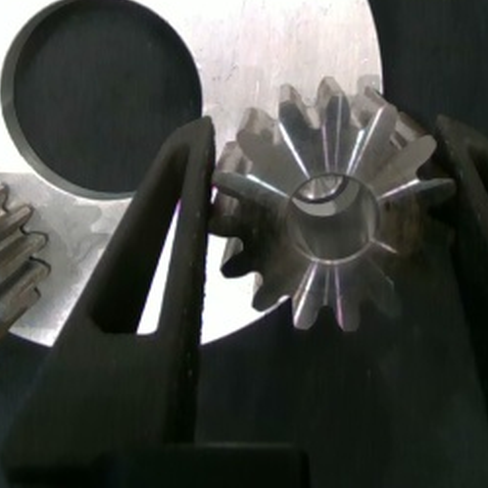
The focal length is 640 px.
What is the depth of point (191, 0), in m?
0.151
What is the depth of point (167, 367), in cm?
7.2
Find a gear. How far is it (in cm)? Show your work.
Location: (322, 202)
Edges: (277, 302), (375, 90)
Apparent size = √((375 − 277)² + (302 − 90)²) = 234 px
Actual size ≈ 4.0 cm
Depth = focal length × actual size / apparent size = 640 × 4.0 / 234 = 10.9 cm
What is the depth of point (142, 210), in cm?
9.6
